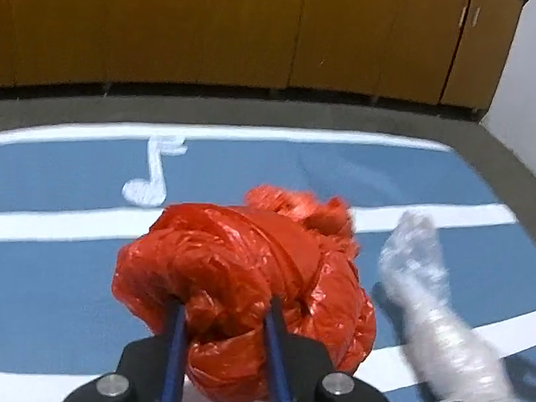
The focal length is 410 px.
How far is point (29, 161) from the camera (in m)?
0.326
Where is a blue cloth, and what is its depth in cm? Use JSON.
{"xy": [16, 281], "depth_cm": 22.8}
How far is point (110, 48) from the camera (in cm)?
142.5
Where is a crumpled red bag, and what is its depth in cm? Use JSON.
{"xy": [228, 281], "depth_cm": 11.1}
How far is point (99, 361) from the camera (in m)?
0.195
